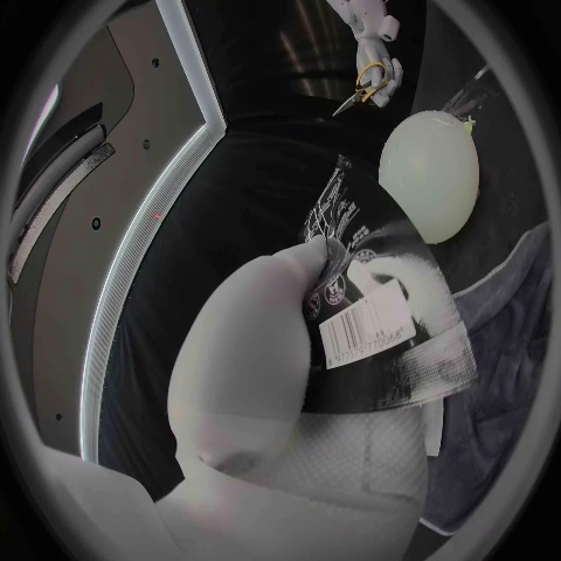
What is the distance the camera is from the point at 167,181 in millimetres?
1003

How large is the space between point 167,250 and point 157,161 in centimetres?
58.4

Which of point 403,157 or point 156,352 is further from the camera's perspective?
point 156,352

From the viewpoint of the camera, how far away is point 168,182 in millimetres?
1015

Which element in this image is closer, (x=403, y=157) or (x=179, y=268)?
(x=403, y=157)

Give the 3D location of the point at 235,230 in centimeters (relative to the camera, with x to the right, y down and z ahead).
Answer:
(-26.5, -21.5, 86.1)

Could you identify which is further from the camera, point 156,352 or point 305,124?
point 305,124

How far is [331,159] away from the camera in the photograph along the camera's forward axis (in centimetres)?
89.3

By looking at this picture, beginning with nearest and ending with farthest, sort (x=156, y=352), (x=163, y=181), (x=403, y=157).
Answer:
1. (x=403, y=157)
2. (x=156, y=352)
3. (x=163, y=181)

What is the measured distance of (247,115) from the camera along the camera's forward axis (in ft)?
3.545

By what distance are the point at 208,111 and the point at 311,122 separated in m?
0.871

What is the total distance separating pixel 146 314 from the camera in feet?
2.661

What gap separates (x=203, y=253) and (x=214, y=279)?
176mm

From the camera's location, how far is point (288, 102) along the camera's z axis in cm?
92.0

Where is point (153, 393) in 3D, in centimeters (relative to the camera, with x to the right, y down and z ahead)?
(-74.2, 53.3, 64.6)

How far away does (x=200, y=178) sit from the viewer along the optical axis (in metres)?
1.117

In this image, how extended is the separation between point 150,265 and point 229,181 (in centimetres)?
77.2

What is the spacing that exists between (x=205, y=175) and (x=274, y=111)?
0.699 metres

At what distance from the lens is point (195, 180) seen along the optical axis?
112.4 centimetres

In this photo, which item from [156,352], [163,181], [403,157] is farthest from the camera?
[163,181]

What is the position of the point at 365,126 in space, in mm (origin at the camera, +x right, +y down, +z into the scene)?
(583, -853, 834)

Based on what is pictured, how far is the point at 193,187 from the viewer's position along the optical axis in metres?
1.097

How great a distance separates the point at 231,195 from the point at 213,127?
725 millimetres
